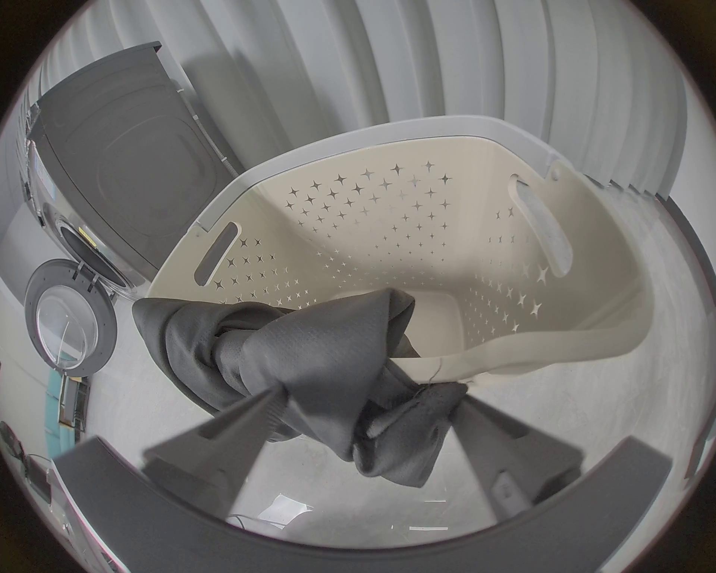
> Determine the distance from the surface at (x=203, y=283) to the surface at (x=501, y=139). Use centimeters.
Roughly 38.4 cm.
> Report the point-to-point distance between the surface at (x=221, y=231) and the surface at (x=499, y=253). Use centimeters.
Roughly 37.4 cm.
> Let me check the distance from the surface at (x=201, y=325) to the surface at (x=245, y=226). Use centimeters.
Roughly 21.5 cm.
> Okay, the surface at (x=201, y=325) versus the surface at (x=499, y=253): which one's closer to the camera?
The surface at (x=201, y=325).
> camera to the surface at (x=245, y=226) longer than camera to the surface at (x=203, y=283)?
Yes.
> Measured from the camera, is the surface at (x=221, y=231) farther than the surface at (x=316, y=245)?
No.
